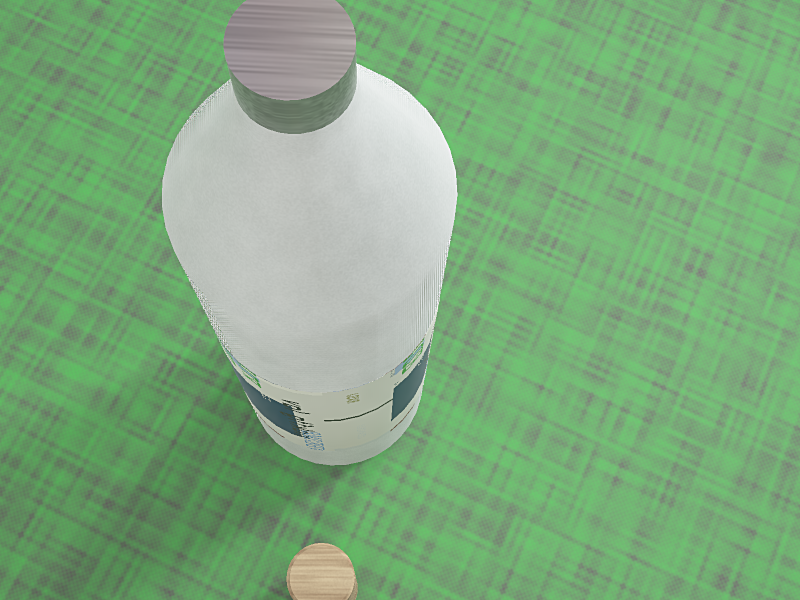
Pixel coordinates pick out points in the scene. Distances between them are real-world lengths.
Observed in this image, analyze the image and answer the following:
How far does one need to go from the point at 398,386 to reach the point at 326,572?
0.272 ft

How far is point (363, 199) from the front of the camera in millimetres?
270

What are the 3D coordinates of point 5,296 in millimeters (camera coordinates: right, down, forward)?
(-205, -2, 539)

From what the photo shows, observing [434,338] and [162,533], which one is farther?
[434,338]

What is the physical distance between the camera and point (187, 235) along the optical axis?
29.3 centimetres

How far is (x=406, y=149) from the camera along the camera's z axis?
0.28 meters

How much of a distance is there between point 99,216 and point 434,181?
31.1 centimetres

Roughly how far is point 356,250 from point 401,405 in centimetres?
17.8

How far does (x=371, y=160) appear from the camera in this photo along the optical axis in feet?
0.87

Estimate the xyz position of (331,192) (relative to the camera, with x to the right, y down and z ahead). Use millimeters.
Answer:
(-17, -27, 263)

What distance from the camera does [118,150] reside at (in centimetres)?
56.7

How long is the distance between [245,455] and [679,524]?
8.55 inches

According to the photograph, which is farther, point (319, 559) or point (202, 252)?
point (319, 559)

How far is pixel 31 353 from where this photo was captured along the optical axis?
1.738ft

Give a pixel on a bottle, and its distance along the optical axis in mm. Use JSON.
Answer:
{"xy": [314, 229], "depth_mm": 270}

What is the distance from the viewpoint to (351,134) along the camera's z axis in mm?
257

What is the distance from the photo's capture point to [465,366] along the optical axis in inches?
20.99

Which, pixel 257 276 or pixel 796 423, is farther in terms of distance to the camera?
pixel 796 423
